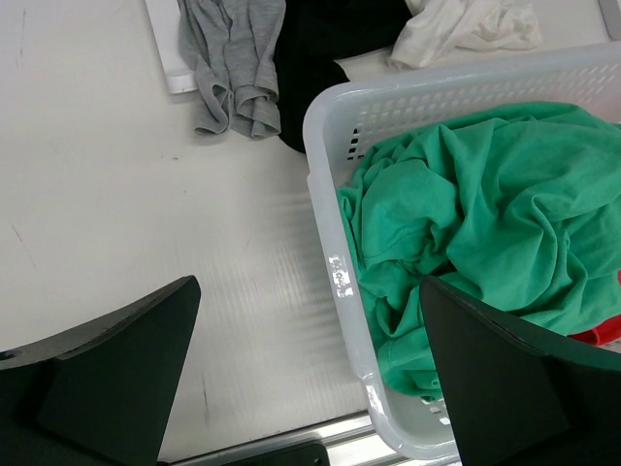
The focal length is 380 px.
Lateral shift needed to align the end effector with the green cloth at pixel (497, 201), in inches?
5.2 inches to the right
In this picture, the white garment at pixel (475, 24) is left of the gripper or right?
right
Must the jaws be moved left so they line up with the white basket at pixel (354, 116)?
no
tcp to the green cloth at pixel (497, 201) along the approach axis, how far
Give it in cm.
10.8 centimetres
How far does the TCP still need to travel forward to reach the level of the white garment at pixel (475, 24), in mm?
356 millimetres
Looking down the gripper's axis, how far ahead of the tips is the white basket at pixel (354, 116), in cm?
18.2 centimetres
